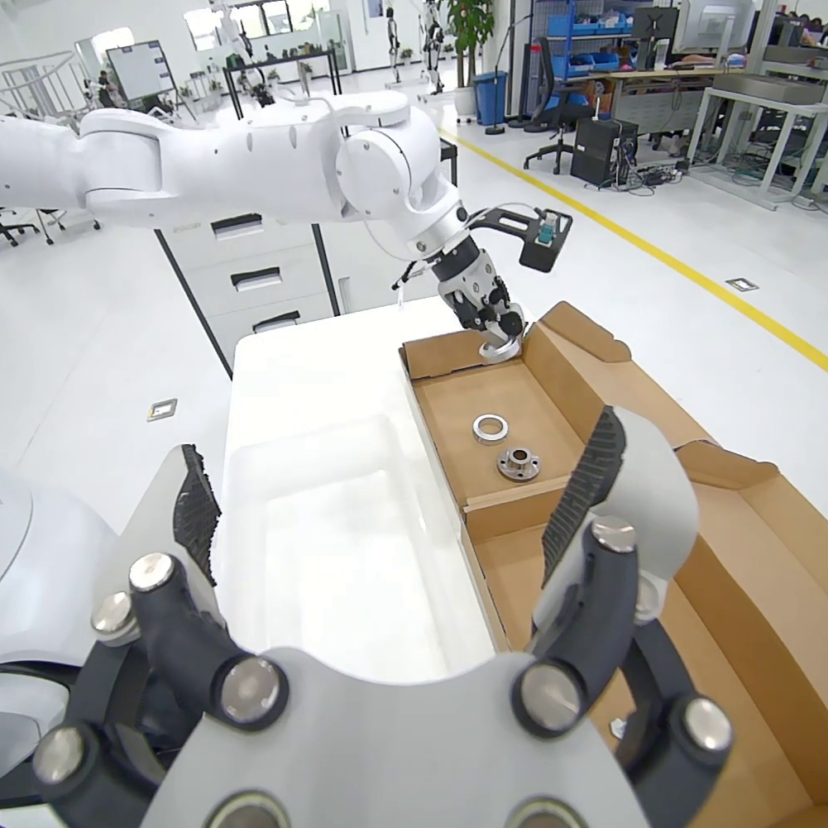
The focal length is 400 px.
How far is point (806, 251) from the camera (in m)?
2.172
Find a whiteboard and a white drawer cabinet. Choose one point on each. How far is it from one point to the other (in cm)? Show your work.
Whiteboard: pixel (136, 69), depth ≈ 409.0 cm
White drawer cabinet: pixel (260, 277), depth ≈ 106.6 cm
Gap across the image ≈ 425.1 cm
Depth gap = 409.0 - 106.6 = 302.4 cm
Total distance = sqrt(gap across the image^2 + depth gap^2) = sqrt(425.1^2 + 302.4^2) = 521.7 cm
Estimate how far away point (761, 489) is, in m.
0.512
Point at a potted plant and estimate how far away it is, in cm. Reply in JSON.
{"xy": [468, 31], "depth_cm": 444.4}
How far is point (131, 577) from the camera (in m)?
0.077
